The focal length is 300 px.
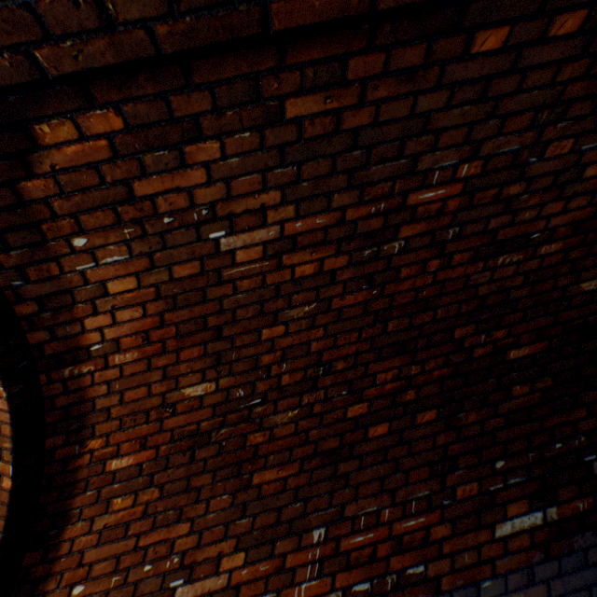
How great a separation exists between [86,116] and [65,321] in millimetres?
1100

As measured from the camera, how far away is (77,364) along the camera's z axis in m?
1.79

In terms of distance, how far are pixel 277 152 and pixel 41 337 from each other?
5.40 ft

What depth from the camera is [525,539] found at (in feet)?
6.12

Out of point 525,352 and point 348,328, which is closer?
point 348,328

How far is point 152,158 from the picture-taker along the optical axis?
126cm

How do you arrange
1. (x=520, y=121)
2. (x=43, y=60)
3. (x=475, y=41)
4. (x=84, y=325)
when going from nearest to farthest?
(x=43, y=60) → (x=475, y=41) → (x=520, y=121) → (x=84, y=325)

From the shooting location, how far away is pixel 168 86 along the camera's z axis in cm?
109

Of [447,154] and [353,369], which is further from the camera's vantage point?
[353,369]

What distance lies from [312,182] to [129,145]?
80 centimetres

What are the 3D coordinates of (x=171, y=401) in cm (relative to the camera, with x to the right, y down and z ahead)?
(-83, 67, 194)

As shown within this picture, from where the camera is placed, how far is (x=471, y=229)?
1.82m

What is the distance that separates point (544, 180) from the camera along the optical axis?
1744 millimetres

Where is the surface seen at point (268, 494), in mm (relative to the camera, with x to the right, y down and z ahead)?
(-200, 1295, 1969)

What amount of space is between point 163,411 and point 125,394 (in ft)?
0.85

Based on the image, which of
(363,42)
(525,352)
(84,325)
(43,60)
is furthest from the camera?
(525,352)

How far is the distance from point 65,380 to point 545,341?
10.4 feet

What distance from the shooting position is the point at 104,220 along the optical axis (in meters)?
1.40

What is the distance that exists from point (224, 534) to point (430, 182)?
247 cm

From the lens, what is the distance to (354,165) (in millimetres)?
1474

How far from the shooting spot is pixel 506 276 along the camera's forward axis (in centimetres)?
200

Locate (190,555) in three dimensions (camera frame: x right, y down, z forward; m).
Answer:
(-0.68, 1.62, 1.89)

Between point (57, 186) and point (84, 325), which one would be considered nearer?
point (57, 186)
